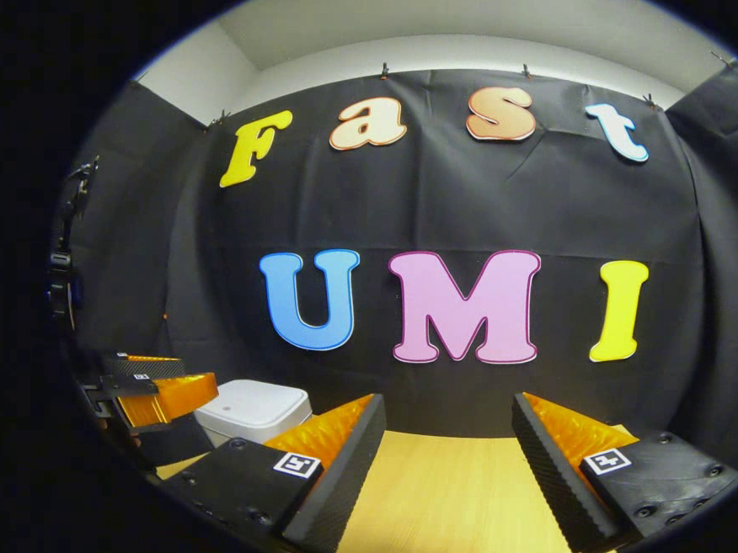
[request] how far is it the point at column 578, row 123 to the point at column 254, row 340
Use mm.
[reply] 1228 mm
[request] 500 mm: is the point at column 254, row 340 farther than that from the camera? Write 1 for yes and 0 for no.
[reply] 1
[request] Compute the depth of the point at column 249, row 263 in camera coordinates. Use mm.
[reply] 816 mm
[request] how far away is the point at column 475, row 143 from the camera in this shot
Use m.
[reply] 0.549 m
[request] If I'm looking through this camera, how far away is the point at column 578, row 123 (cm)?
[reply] 44.1 cm
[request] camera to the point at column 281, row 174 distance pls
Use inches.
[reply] 30.3 in
